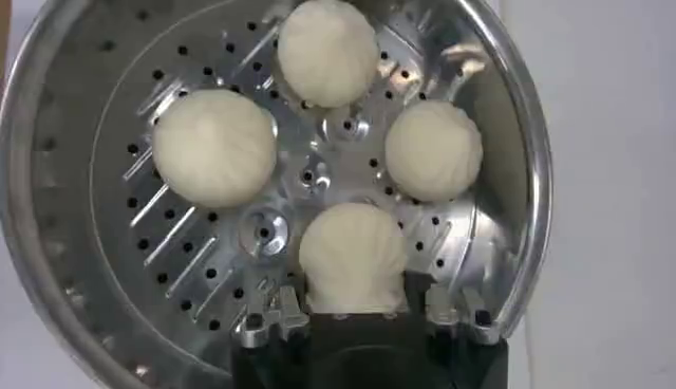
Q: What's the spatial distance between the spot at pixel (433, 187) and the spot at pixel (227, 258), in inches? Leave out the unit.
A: 6.0
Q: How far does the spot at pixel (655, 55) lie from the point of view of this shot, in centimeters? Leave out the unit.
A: 53.6
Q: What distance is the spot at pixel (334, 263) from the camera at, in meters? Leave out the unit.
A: 0.190
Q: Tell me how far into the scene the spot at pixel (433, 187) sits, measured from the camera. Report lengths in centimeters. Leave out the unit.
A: 25.0
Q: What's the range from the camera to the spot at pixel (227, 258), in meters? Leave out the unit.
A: 0.234
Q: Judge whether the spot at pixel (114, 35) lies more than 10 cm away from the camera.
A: yes
